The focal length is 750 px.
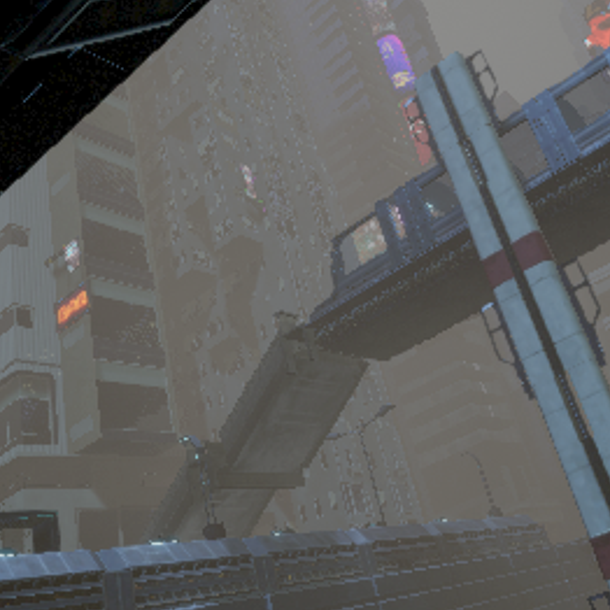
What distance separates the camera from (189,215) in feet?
227

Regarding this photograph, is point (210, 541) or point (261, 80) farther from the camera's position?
point (261, 80)

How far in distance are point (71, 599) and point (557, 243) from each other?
758 inches

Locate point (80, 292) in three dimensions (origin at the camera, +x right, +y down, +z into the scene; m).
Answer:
(-14.03, -1.05, 49.40)

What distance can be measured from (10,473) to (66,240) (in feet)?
50.0

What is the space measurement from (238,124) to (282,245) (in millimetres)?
14256

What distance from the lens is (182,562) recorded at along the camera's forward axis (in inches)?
995

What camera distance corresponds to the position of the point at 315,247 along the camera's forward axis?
69020mm

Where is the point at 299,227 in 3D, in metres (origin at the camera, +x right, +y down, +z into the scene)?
(-0.29, -7.59, 70.35)

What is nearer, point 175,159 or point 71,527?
point 71,527

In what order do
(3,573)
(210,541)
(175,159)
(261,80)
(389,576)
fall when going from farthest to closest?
(261,80) > (175,159) > (389,576) > (210,541) > (3,573)

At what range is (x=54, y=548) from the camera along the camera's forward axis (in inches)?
996

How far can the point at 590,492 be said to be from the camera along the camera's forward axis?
2053 cm

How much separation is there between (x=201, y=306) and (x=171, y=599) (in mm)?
45885

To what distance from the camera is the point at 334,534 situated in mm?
31706

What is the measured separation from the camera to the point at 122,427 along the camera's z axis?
1860 inches

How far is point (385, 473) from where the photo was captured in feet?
196

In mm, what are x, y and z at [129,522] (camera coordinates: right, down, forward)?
(-10372, 12972, 47961)

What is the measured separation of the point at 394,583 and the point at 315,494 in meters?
24.7

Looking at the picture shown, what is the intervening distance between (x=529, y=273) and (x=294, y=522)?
43.1m

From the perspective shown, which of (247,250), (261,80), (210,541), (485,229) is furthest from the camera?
(261,80)

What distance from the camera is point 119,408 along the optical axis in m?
47.7

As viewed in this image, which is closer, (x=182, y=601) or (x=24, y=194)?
(x=182, y=601)
